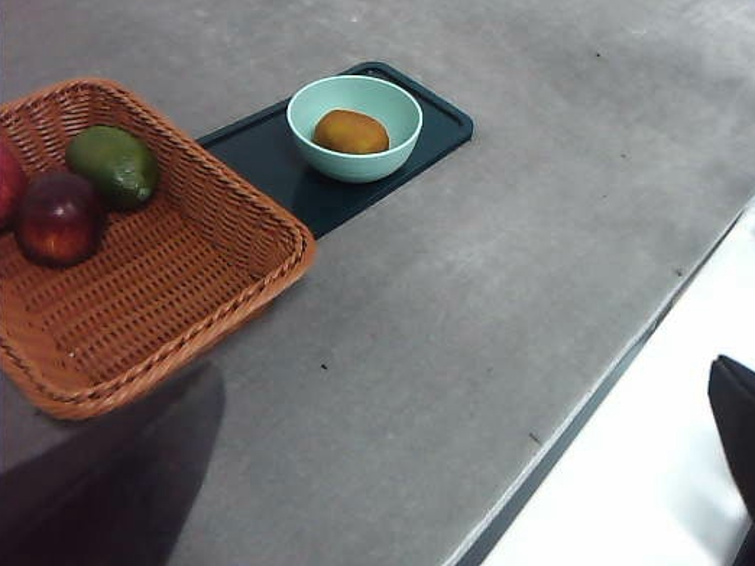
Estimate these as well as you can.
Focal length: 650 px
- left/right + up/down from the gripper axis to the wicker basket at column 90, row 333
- left: 10.4 in, then down: 6.4 in
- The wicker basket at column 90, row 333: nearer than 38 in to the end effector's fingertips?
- yes
